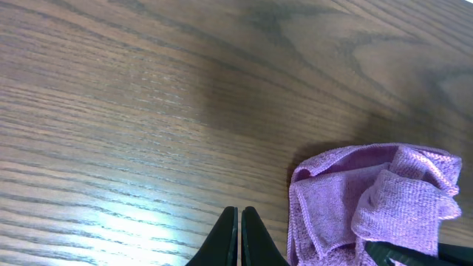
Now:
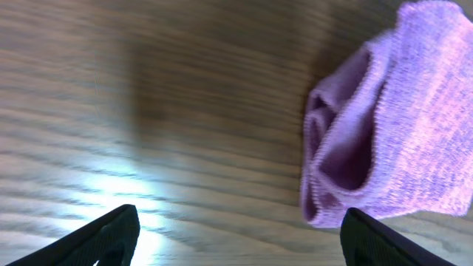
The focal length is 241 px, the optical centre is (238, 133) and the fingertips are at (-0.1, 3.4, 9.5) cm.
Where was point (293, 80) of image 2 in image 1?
[281, 158]
